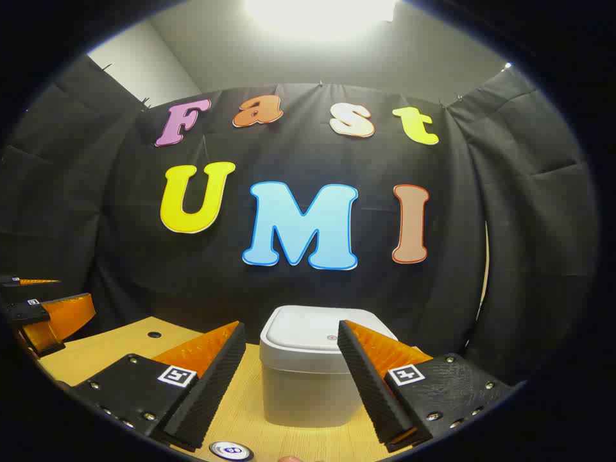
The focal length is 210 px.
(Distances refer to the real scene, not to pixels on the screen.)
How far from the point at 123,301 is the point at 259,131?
3.324 ft

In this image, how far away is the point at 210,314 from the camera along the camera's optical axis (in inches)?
24.21

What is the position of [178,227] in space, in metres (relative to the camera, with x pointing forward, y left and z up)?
(0.615, 0.457, 0.017)

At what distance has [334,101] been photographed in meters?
0.725

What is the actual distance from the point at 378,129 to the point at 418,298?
2.443 feet

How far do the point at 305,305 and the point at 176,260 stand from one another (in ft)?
1.600

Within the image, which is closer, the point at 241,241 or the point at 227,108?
the point at 241,241

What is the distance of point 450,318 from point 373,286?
40.2 cm

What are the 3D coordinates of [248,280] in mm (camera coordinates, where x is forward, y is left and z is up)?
(611, 189, -177)

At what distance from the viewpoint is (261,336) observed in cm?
24.5

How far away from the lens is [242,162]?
665 millimetres

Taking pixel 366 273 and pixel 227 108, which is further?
pixel 227 108

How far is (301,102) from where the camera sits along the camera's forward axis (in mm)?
722

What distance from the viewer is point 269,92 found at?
740mm

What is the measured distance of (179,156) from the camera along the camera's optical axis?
0.669 m

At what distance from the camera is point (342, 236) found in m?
0.607
